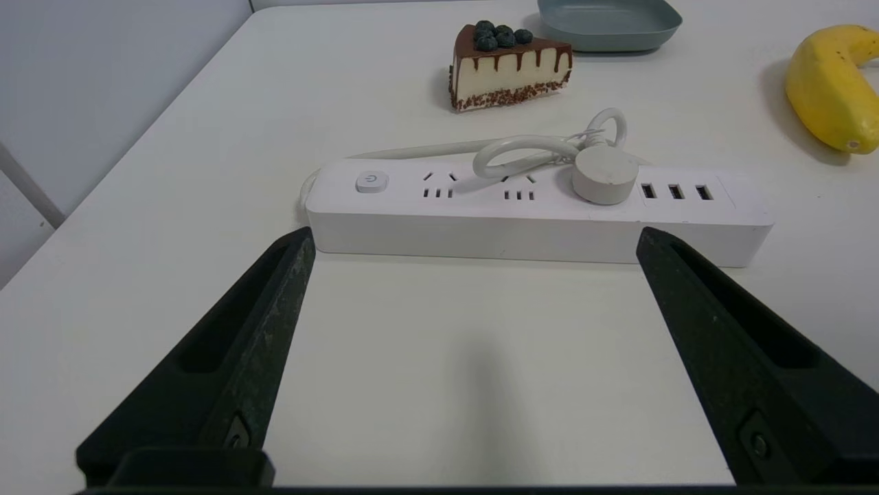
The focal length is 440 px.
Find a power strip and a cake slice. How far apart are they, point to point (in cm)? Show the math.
Power strip: pixel (428, 210), depth ≈ 22.5 cm
Cake slice: pixel (502, 76), depth ≈ 33.8 cm
Offset in the image plane ≈ 12.5 cm
Depth offset = 33.8 - 22.5 = 11.3 cm
Straight-line distance = sqrt(offset in the image plane^2 + depth offset^2) = sqrt(12.5^2 + 11.3^2) = 16.9 cm
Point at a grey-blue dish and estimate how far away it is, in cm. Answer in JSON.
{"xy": [636, 35], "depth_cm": 40.4}
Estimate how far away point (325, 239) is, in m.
0.241
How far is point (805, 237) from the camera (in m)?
0.243
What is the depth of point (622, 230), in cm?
21.9
